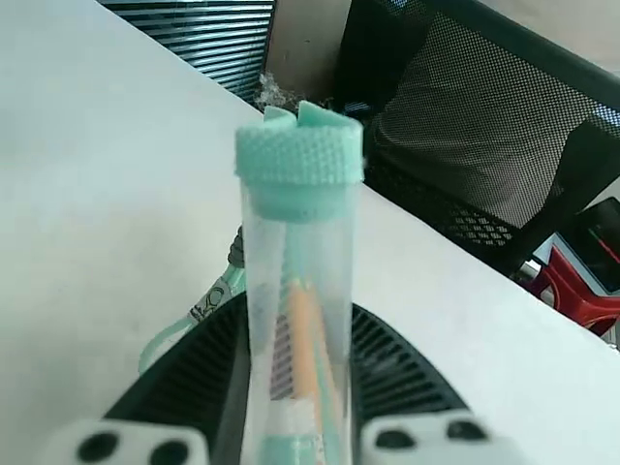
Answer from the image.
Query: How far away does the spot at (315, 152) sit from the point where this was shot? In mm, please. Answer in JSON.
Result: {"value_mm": 92}
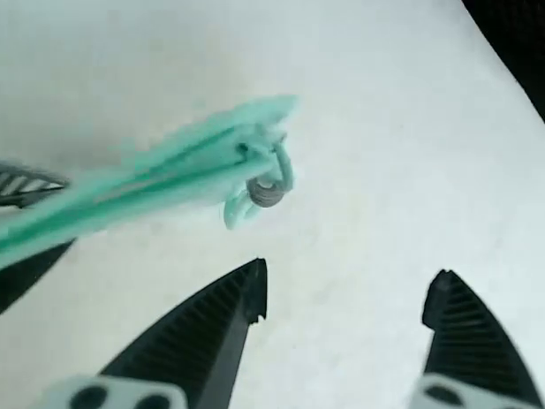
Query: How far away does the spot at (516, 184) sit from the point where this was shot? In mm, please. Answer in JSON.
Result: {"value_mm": 348}
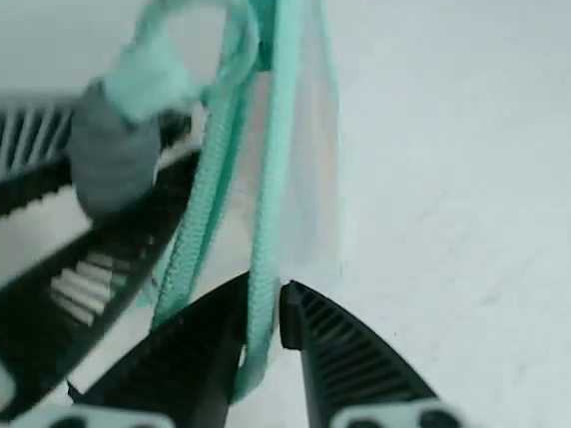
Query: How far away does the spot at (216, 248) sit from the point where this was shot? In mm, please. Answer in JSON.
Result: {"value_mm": 302}
